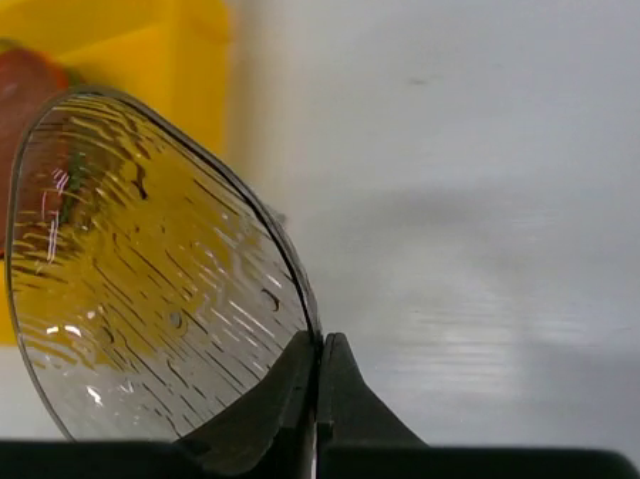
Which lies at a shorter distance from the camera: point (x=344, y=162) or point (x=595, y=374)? point (x=595, y=374)
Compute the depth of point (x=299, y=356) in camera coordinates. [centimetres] about 11.9 cm
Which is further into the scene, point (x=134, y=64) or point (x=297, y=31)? point (x=134, y=64)
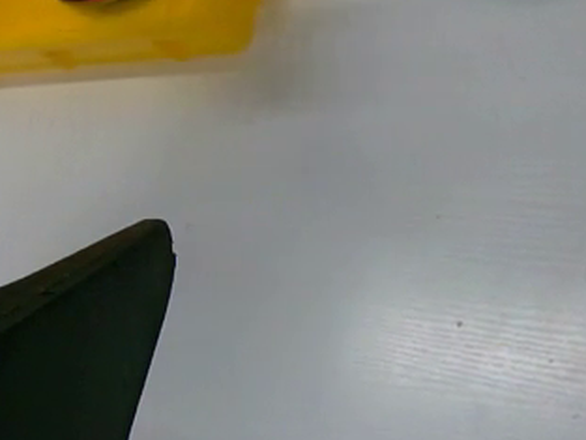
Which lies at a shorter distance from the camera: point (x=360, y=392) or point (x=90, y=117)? point (x=360, y=392)
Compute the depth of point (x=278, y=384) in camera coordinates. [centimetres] about 44.5 cm
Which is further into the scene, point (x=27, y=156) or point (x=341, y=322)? point (x=27, y=156)
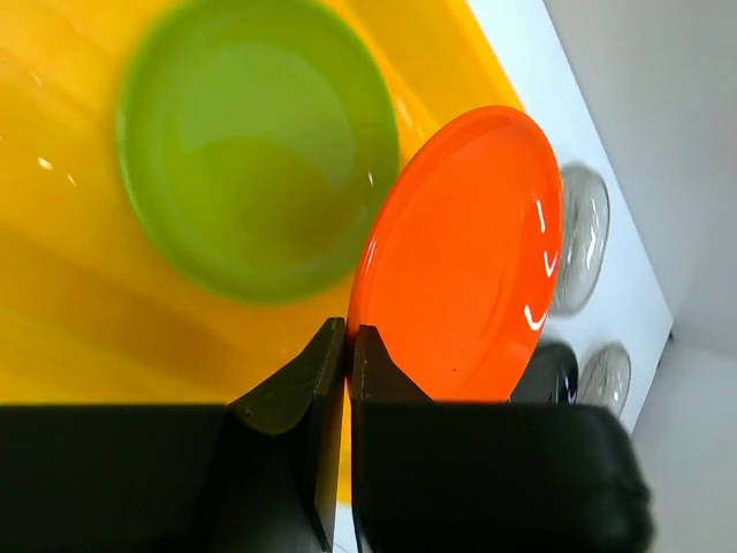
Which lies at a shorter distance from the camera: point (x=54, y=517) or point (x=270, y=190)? point (x=54, y=517)
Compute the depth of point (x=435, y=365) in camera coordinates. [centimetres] about 19.1 cm
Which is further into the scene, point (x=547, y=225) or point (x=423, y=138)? point (x=423, y=138)
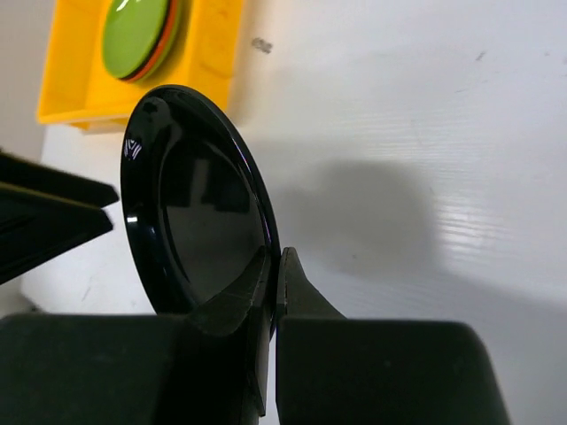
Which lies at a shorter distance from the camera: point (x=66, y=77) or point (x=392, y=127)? point (x=392, y=127)
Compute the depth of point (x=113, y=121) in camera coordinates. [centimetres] about 50.4 cm
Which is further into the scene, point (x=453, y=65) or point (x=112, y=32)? point (x=112, y=32)
